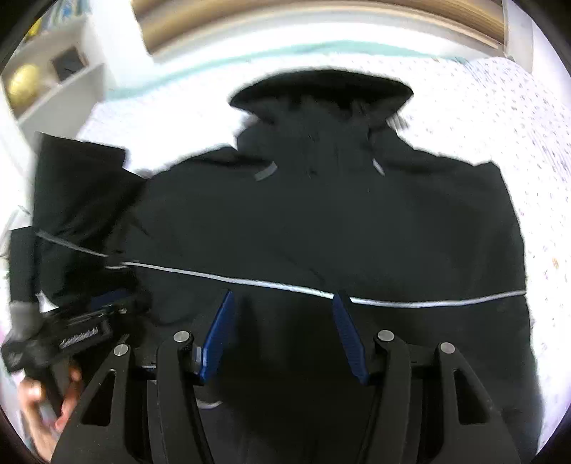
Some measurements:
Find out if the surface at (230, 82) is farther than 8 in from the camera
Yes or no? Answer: Yes.
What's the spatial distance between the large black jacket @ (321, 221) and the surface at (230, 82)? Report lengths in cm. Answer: 52.7 cm.
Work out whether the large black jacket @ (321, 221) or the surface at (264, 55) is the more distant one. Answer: The surface at (264, 55).
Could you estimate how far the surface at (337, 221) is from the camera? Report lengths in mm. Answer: 185 mm.
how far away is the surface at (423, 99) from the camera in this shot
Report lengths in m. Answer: 0.324 m.
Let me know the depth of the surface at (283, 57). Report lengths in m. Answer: 0.499 m.
